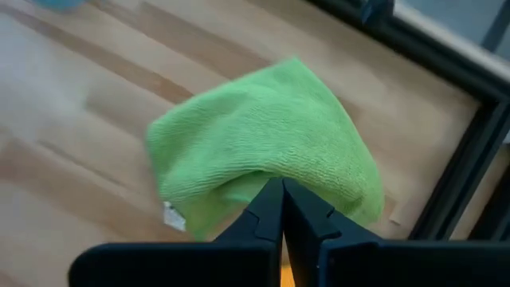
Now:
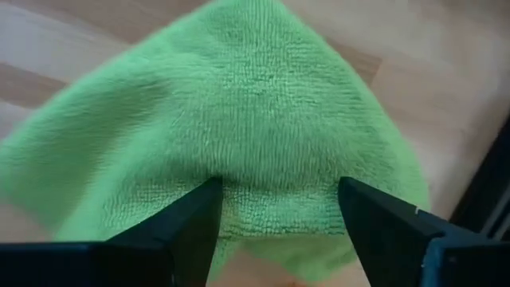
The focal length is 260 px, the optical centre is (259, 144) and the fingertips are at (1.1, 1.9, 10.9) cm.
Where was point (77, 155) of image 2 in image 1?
[189, 131]
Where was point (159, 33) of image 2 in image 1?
[247, 76]
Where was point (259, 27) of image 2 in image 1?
[295, 77]
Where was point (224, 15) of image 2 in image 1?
[280, 71]
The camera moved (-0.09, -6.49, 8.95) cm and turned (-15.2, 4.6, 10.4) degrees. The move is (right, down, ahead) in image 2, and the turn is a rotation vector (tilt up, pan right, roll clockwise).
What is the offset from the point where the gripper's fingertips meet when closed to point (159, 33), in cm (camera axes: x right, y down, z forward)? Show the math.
In image 1: (247, 76)
Lens distortion: small
With the camera's turn undone = (247, 76) rotated by (15.2, -4.6, -10.4) degrees = (203, 0)
Parallax in x = 203 − 159 = 44 px
Pixels from centre = 203 − 259 = -56 px
Depth = (focal length × move right − pixels from centre × move ahead) ÷ parallax = (260 × (-0.09) − (-56) × 8.95) ÷ 44 = (-23.4 − (-501.2)) ÷ 44 = 477.8 ÷ 44 = 10.9 cm
Right of the camera = (x − centre x) × depth ÷ focal length = (159 − 259) × 10.9 ÷ 260 = -4.2 cm
Down from the camera = (y − centre y) × depth ÷ focal length = (33 − 144) × 10.9 ÷ 260 = -4.7 cm
Offset = (right, down, depth) − fingertips = (-4.2, -4.7, 10.9) − (1.1, 1.9, 10.9) = (-5.3, -6.6, 0.0) cm
If I closed now, would that point be between the fingertips? no
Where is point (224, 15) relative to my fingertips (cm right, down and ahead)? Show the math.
In image 1: (280, 71)
Lens distortion: small
With the camera's turn undone = (280, 71) rotated by (15.2, -4.6, -10.4) degrees = (238, -12)
Parallax in y = -12 − 15 = -27 px
Pixels from centre = -12 − 144 = -156 px
Depth = (focal length × move down − pixels from centre × move ahead) ÷ parallax = (260 × (-6.49) − (-156) × 8.95) ÷ (-27) = (-1687.4 − (-1396.2)) ÷ (-27) = -291.2 ÷ (-27) = 10.8 cm
Right of the camera = (x − centre x) × depth ÷ focal length = (224 − 259) × 10.8 ÷ 260 = -1.5 cm
Down from the camera = (y − centre y) × depth ÷ focal length = (15 − 144) × 10.8 ÷ 260 = -5.4 cm
Offset = (right, down, depth) − fingertips = (-1.5, -5.4, 10.8) − (1.1, 1.9, 10.9) = (-2.6, -7.3, -0.1) cm
If I closed now, would that point be between the fingertips? no
